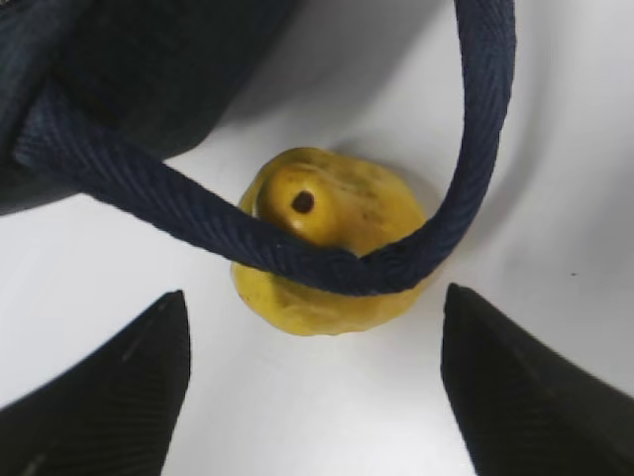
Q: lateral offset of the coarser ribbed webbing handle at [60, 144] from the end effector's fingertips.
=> 50 mm to the left.
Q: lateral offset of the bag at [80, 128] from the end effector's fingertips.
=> 47 mm to the left.
